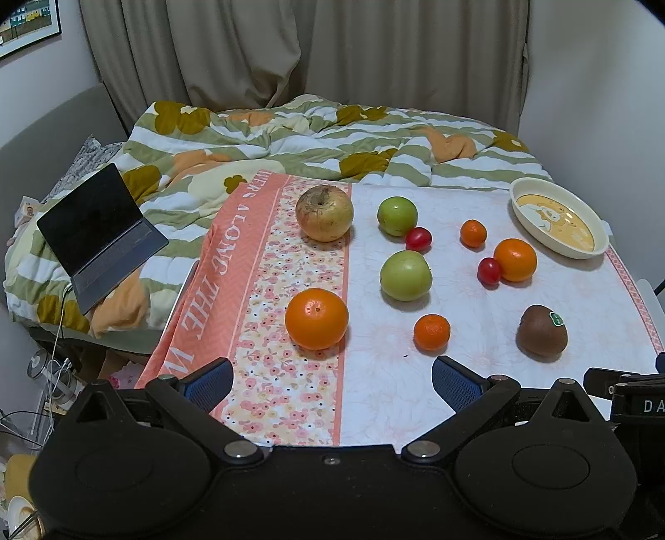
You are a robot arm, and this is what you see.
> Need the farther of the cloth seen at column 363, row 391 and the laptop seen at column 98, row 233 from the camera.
Farther: the laptop
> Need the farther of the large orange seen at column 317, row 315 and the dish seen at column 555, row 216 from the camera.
Farther: the dish
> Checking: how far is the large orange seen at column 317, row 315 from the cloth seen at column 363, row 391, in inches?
My estimate is 3.2 in.
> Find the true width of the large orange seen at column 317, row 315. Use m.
Something like 0.058 m.
